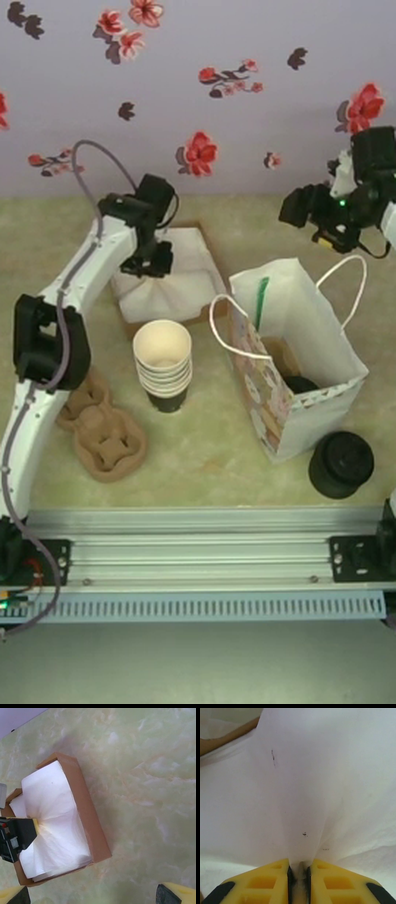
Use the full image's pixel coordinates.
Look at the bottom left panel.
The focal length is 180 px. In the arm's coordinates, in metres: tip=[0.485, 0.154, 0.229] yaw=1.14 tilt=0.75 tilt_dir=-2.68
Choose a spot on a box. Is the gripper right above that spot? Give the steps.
Box: pixel (93, 823)
Spot straight below the gripper: (178, 845)
Offset right in the image: about -0.128 m
Offset up in the image: about 0.036 m
Image right, in the arm's axes = (cos(yaw), sin(yaw)) = (cos(1.14), sin(1.14)) = (0.418, 0.909)
Image up, in the arm's axes = (-sin(yaw), cos(yaw)) = (-0.909, 0.418)
Move = offset right * image right + offset up * image up = -0.128 * (0.418, 0.909) + 0.036 * (-0.909, 0.418) = (-0.086, -0.101) m
Target = tip + move = (0.485, 0.154) + (-0.086, -0.101) = (0.399, 0.053) m
Length of the move = sqrt((-0.086)^2 + (-0.101)^2) = 0.133 m
Lined up (within 0.02 m)? 0.133 >= 0.02, so no
